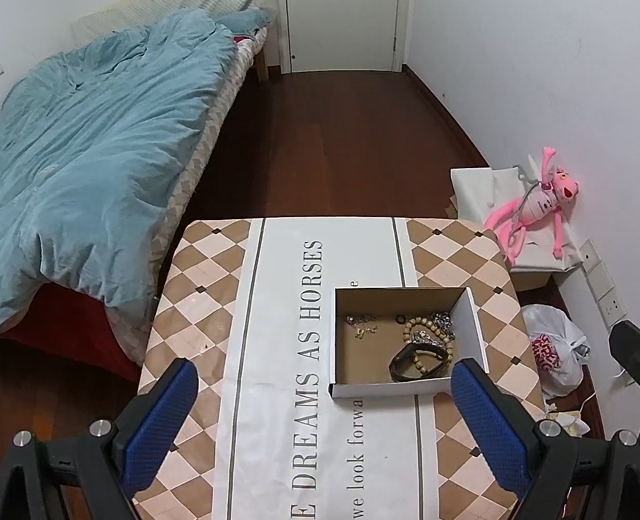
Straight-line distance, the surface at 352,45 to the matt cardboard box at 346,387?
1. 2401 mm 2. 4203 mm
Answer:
1.
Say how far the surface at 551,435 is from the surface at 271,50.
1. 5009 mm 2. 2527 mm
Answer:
2.
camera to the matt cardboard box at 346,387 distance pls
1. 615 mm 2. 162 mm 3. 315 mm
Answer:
3.
